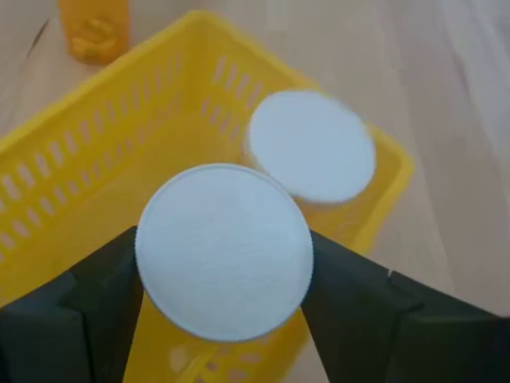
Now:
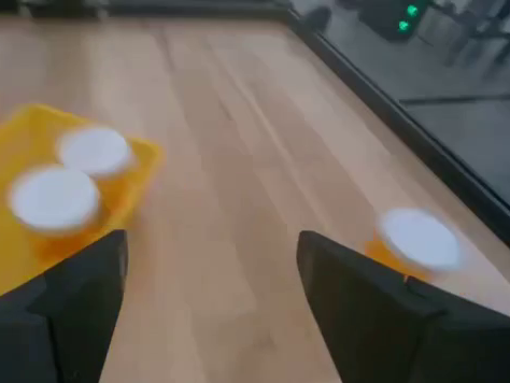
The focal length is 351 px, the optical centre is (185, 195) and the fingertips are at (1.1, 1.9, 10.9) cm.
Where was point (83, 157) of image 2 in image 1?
[285, 151]
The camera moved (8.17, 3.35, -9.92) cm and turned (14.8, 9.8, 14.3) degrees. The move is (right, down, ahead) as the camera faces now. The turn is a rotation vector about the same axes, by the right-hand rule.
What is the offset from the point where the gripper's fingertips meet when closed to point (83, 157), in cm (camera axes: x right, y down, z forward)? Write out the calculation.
Match in image 1: (285, 151)
Lens distortion: small
With the camera's turn undone = (285, 151) rotated by (-14.8, -9.8, -14.3) degrees = (220, 226)
Disparity in x = 220 - 83 = 137 px
Pixels from centre = 220 - 185 = 35 px
Depth = (focal length * move right - pixels from centre * move ahead) / disparity = (351 * 8.17 - 35 * (-9.92)) / 137 = (2867.67 - (-347.2)) / 137 = 3214.87 / 137 = 23.5 cm
Right of the camera = (x - centre x) * depth / focal length = (83 - 185) * 23.5 / 351 = -6.8 cm
Down from the camera = (y - centre y) * depth / focal length = (157 - 195) * 23.5 / 351 = -2.5 cm
From the fingertips = (right, down, depth) - fingertips = (-6.8, -2.5, 23.5) - (1.1, 1.9, 10.9) = (-7.9, -4.4, 12.6) cm
Would the fingertips close on that exact spot? no
